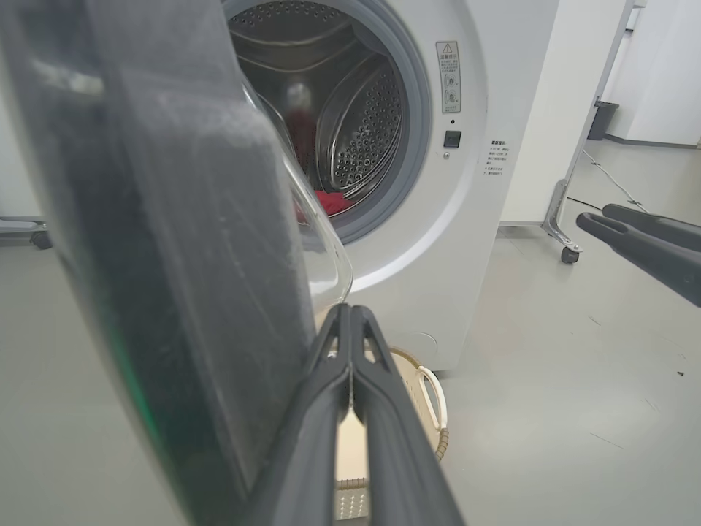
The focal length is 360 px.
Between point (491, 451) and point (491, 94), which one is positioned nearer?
point (491, 94)

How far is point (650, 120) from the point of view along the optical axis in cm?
277.2

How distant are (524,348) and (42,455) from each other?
0.918 metres

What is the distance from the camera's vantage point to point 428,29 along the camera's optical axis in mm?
392

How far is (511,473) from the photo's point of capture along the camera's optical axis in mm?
531

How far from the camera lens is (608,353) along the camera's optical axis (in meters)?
0.780

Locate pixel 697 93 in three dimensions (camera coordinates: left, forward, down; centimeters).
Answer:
(-274.9, 268.8, -134.9)

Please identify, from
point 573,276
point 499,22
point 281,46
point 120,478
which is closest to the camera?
point 499,22

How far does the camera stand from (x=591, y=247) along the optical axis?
1.241m

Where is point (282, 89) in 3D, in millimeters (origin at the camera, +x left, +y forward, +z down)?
(136, 728, -347)

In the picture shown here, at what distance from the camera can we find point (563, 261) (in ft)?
3.752

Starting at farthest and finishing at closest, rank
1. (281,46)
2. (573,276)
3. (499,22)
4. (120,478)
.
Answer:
(573,276) → (281,46) → (120,478) → (499,22)

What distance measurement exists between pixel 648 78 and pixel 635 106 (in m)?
0.201

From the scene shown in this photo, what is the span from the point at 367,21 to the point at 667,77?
3.470m

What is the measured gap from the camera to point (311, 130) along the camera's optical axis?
0.763 meters

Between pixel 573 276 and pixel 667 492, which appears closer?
pixel 667 492

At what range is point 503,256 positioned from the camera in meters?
1.158

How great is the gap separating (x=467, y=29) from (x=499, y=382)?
605 mm

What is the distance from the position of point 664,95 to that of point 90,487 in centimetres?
392.0

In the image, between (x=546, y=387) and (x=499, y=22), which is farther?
(x=546, y=387)

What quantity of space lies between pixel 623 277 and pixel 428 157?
986mm

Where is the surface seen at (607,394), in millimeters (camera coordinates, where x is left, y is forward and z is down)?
(-516, 679, 265)

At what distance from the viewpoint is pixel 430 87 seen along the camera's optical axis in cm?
42.3
